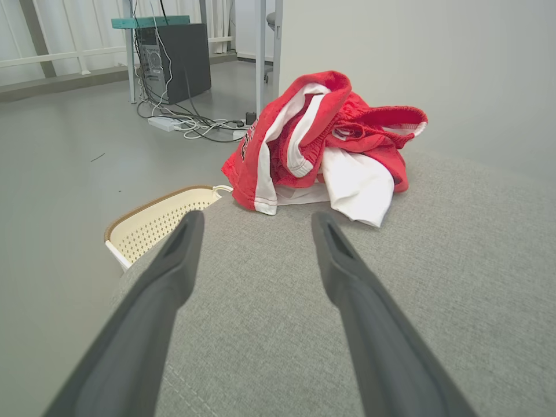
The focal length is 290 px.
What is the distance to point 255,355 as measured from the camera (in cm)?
19.2

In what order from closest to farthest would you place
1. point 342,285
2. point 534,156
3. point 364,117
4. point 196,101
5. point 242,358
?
point 342,285 → point 242,358 → point 364,117 → point 534,156 → point 196,101

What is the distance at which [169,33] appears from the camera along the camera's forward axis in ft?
4.690

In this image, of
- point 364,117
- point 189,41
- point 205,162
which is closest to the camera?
point 364,117

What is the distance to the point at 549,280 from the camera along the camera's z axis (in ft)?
0.767

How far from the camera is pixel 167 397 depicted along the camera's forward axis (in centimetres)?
17.5

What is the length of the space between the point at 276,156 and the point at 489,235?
22.3 cm

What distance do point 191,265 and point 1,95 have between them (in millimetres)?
2614

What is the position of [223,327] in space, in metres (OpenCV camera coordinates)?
(-0.040, 0.087, 0.207)

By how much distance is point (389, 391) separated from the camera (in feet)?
0.175

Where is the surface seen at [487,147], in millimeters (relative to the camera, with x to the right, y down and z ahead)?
(488, -143, 662)

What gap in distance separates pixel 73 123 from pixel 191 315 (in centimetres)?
183.7

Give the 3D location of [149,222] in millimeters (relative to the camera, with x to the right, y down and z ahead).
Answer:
(-276, 29, 599)

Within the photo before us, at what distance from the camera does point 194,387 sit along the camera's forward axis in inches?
7.02

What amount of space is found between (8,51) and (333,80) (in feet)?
8.129

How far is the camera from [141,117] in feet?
5.239

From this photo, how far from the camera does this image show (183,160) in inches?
46.82

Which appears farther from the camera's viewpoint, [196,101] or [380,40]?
[196,101]

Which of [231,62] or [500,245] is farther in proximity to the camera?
[231,62]

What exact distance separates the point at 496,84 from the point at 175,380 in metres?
0.777

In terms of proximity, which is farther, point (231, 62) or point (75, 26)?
point (231, 62)

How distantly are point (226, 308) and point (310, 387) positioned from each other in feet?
0.263

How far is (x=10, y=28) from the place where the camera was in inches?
63.38
